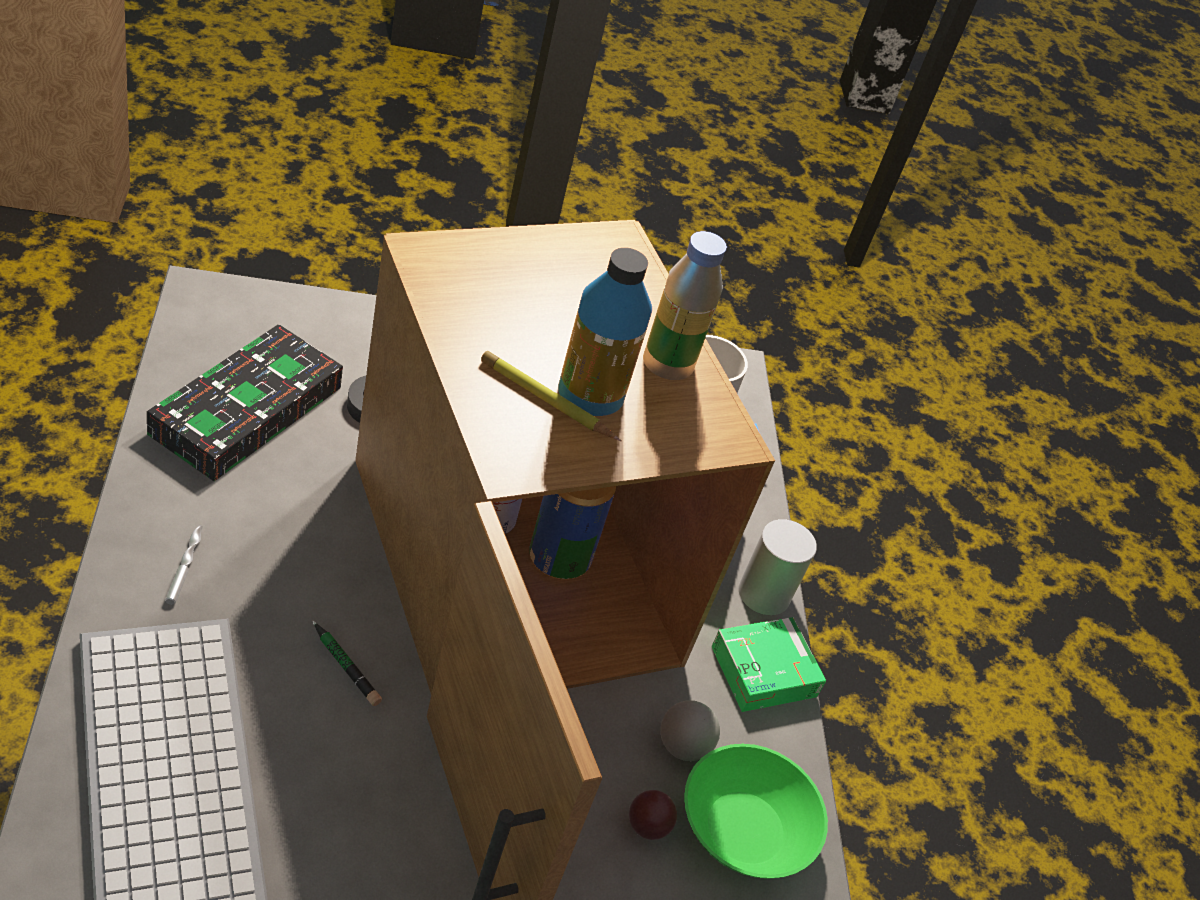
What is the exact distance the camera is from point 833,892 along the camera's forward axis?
1246 millimetres

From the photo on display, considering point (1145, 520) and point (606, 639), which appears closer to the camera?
point (606, 639)

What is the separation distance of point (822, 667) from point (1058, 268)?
154.2cm

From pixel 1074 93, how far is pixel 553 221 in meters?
2.036

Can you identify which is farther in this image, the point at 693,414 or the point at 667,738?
the point at 667,738

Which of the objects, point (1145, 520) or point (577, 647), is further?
point (1145, 520)

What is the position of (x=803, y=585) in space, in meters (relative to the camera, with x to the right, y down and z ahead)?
(0.378, 0.252, 2.597)

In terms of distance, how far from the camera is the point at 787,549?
1401mm

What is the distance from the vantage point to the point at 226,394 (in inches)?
57.33

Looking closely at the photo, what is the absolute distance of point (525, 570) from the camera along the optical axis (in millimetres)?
1418

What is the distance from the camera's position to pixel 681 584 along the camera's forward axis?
1357 millimetres

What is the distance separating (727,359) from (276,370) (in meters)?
0.508

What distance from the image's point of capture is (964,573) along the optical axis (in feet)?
8.881

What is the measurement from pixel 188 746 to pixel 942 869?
1.442 metres

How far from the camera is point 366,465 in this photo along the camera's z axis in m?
1.434

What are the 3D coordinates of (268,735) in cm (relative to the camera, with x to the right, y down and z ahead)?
(-29.3, 25.2, 123.5)

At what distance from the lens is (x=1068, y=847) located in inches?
91.31
